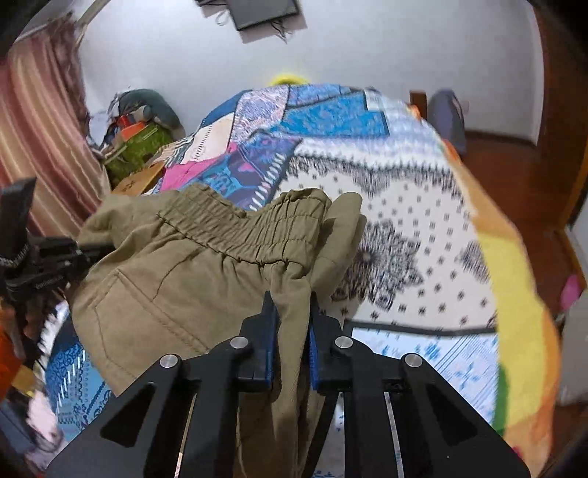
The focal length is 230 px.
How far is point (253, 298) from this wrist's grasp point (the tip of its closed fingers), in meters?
0.028

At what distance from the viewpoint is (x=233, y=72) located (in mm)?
1153

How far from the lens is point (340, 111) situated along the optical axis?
440mm

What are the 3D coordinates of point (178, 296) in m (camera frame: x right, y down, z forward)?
(-0.077, 0.037, 0.145)

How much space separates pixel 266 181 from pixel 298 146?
86mm

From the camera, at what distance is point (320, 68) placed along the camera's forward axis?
1085 millimetres

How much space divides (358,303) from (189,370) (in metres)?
0.139

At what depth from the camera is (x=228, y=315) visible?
13.9 centimetres

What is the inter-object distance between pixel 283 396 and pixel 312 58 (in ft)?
5.054

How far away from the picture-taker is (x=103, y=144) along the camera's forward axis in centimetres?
124.3

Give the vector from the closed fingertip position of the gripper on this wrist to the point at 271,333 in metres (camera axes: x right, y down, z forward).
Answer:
(-0.007, -0.001, -0.044)

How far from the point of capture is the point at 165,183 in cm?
56.4

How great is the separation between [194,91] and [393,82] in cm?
135.6

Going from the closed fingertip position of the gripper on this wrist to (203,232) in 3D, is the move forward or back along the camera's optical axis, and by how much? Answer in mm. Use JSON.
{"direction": "forward", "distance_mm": 54}

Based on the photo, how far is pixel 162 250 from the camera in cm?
17.1

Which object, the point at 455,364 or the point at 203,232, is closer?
the point at 455,364

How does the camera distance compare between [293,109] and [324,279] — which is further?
[293,109]

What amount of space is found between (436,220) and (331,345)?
7.83 inches

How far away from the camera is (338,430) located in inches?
3.89

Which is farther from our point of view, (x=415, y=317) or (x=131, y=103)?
(x=131, y=103)

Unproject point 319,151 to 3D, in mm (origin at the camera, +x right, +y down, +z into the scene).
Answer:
(45, -130, 300)

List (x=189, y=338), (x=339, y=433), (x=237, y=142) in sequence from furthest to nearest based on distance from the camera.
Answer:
1. (x=237, y=142)
2. (x=189, y=338)
3. (x=339, y=433)

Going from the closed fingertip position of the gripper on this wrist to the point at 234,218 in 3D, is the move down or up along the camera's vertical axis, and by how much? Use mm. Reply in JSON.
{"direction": "up", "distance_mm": 59}

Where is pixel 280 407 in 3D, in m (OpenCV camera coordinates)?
(-0.003, 0.067, 0.076)

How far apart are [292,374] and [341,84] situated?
1.537 m

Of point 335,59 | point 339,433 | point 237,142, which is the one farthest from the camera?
point 335,59

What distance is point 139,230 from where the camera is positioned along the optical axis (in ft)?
0.592
